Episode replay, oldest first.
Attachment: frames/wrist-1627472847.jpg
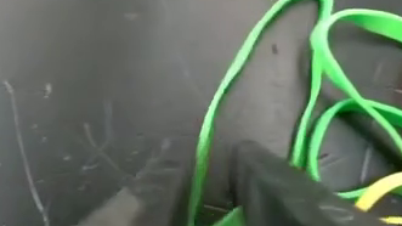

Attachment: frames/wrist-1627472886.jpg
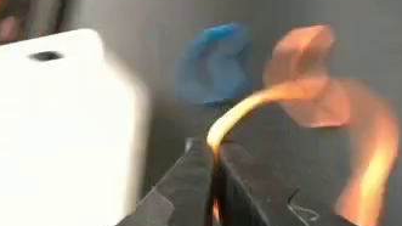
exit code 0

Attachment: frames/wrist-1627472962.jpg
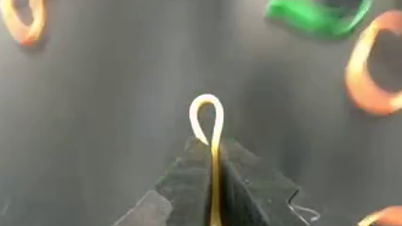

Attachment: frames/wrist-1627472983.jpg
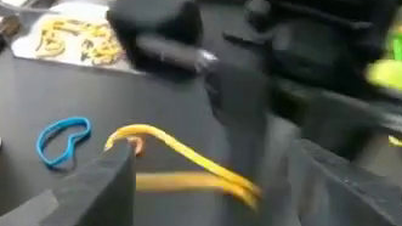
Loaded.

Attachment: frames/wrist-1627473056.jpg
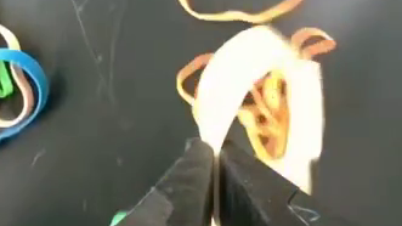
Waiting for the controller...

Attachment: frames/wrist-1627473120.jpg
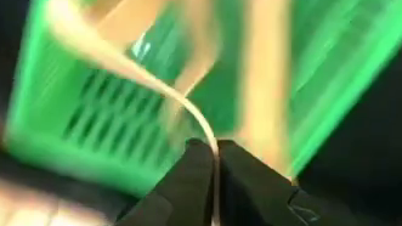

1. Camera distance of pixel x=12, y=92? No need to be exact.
192 millimeters.
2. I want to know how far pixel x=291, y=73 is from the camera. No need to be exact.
168 millimeters.
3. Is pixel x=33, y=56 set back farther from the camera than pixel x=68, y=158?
No.
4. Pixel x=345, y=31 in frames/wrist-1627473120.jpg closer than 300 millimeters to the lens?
Yes.
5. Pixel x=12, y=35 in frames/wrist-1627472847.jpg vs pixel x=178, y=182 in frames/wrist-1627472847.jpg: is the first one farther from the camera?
Yes.
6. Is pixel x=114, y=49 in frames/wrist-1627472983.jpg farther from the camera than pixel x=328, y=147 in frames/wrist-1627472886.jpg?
Yes.
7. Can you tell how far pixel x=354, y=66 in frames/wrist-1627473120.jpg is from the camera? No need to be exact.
140 millimeters.
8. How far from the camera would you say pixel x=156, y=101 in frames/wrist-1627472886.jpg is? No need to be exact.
327 millimeters.
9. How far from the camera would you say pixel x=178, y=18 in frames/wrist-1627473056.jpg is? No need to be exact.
254 millimeters.
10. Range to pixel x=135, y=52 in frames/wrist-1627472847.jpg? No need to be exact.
108 millimeters.
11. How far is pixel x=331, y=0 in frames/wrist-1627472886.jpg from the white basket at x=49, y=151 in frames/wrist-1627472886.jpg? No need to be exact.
264 millimeters.
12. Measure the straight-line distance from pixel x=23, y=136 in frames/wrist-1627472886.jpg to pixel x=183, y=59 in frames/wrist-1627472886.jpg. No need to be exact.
162 millimeters.
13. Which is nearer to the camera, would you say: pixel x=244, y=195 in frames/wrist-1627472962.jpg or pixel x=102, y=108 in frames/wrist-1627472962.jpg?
Pixel x=244, y=195 in frames/wrist-1627472962.jpg.
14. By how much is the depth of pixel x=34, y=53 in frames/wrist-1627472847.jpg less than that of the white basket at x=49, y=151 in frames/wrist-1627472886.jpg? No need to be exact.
236 millimeters.
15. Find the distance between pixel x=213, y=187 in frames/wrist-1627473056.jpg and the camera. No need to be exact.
86 millimeters.
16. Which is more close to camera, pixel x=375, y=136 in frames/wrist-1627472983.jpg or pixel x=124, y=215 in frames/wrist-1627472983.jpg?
Pixel x=124, y=215 in frames/wrist-1627472983.jpg.
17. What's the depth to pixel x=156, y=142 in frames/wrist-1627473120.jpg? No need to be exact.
181 millimeters.
